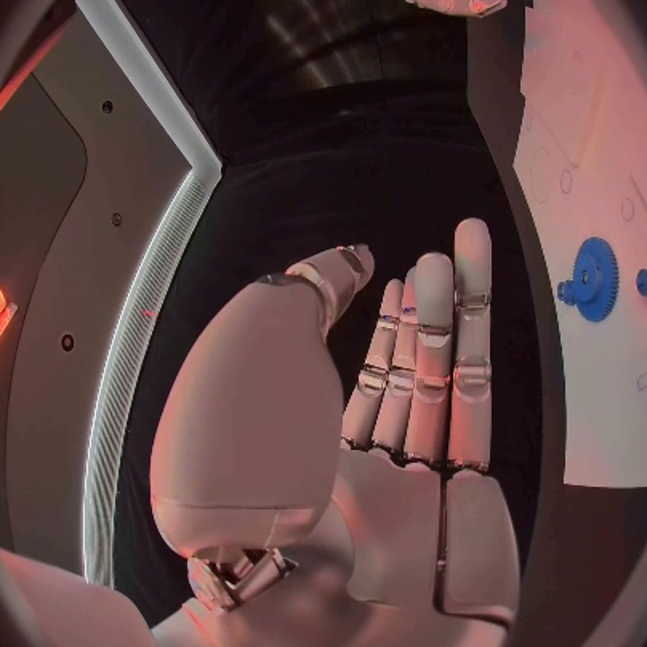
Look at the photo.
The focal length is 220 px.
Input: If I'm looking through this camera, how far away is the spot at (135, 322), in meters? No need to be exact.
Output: Maybe 1.12 m.
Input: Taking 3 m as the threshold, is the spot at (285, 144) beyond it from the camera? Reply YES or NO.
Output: NO
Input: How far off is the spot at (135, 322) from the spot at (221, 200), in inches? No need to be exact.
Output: I get 35 in.
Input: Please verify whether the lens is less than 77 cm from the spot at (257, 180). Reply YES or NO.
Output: NO
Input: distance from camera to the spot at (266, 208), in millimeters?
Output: Estimated at 1067 mm.
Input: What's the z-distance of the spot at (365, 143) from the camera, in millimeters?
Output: Roughly 944 mm.
